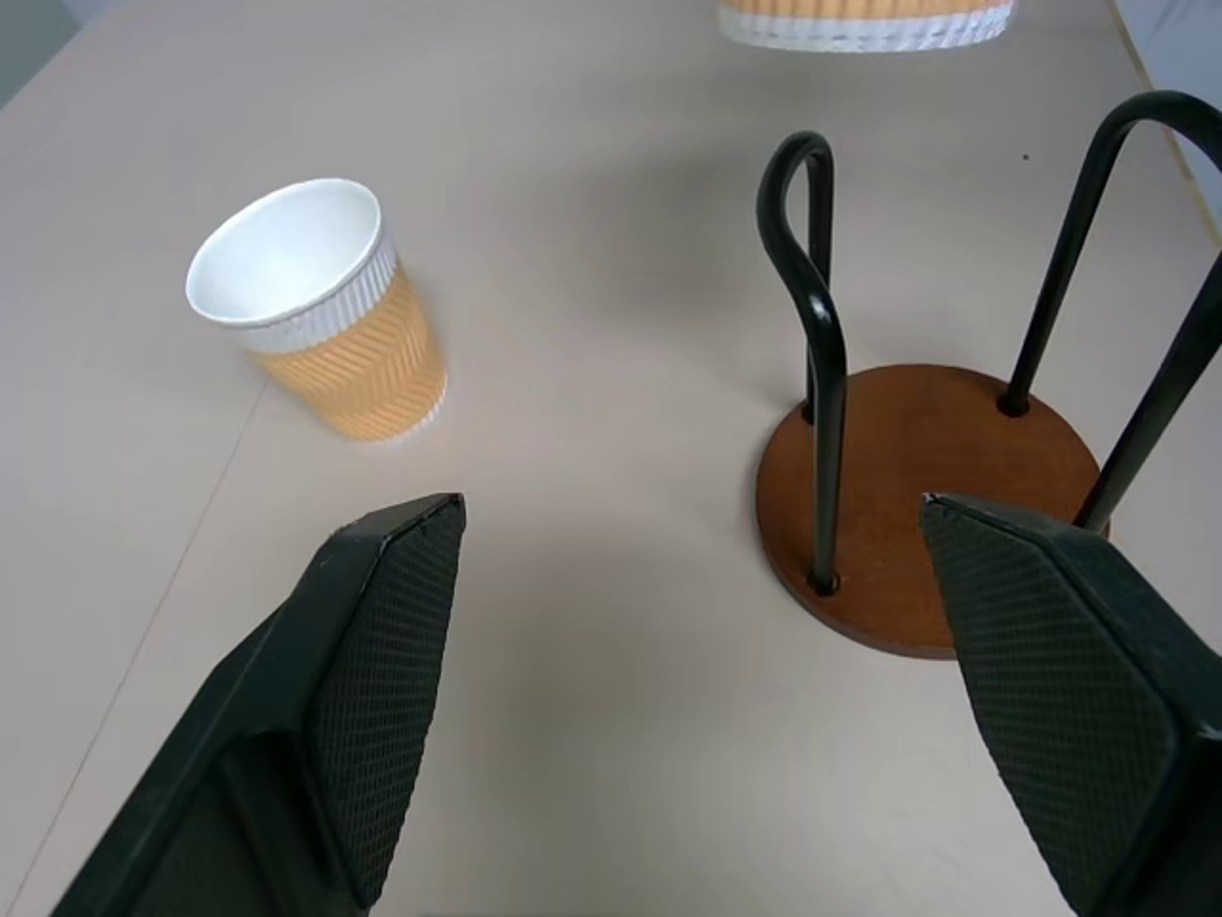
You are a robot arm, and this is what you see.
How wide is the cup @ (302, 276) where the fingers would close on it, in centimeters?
About 6 centimeters, judging by the image.
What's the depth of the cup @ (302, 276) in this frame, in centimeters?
30 centimeters or so.
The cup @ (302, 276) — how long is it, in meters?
I make the cup @ (302, 276) about 0.10 meters.
